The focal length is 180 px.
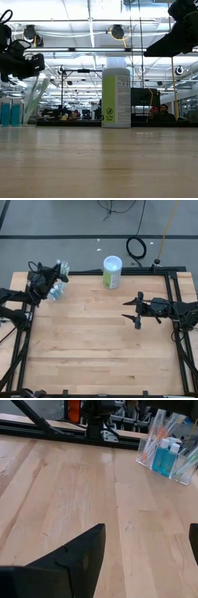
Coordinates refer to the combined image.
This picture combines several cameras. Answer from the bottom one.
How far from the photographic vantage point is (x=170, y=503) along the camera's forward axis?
1.341ft

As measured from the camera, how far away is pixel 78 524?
1.120ft

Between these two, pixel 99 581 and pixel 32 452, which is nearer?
pixel 99 581

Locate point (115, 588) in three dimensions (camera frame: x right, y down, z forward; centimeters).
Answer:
(2.4, 12.9, 25.4)

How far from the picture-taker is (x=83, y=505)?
38.3cm

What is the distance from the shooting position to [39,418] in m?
0.571

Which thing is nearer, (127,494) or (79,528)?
(79,528)

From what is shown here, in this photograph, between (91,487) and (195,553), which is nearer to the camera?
(195,553)

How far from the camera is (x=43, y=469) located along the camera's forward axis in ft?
1.550

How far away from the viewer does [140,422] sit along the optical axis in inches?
78.55

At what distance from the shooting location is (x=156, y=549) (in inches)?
12.04

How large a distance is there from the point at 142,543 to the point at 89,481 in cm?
20.9

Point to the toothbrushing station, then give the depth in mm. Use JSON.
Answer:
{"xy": [176, 457], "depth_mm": 458}

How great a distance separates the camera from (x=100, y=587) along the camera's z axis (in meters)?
0.255

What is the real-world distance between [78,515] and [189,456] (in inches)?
12.84

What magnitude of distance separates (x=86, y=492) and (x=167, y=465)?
0.245 m

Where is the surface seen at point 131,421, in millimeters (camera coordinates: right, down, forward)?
(376, -894, 2003)

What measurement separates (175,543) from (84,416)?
46.3cm
